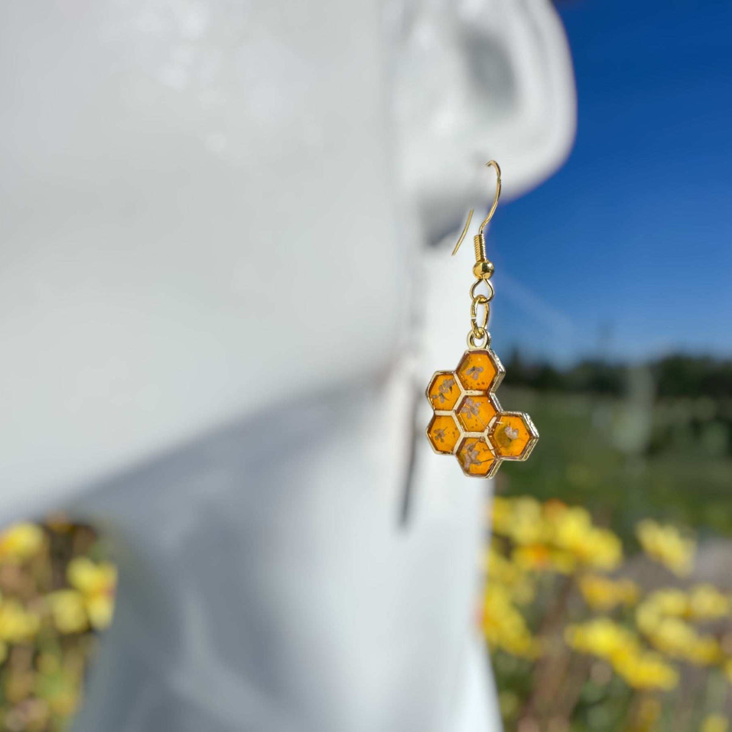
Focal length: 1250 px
> need width of the gold drop earring seen at (476,387)
(in cm)
1.6 cm
> I need the length of the gold ear wire hook seen at (480,239). (in cm)
1.9 cm
> Give me the depth of the gold ear wire hook seen at (480,239). (in cm)
20.2 cm
> Please, the length of the gold drop earring seen at (476,387)? (in cm)
4.9 cm
